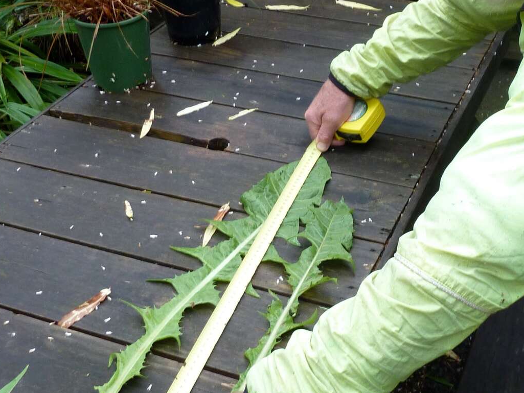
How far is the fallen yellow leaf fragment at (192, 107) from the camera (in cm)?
244.5
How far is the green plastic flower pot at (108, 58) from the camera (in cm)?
246.5
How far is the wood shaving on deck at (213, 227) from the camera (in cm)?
190.9
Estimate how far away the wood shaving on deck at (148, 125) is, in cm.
234.9
